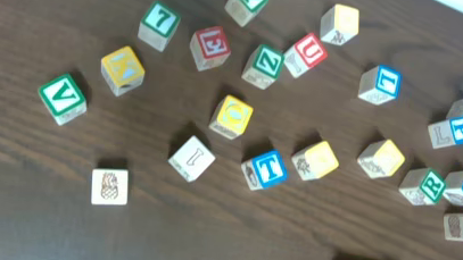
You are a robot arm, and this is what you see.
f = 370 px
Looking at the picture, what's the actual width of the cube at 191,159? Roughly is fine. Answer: The true width of the cube at 191,159 is 34 millimetres.
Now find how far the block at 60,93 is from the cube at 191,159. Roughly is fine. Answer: As the crow flies, the cube at 191,159 to the block at 60,93 is 129 millimetres.
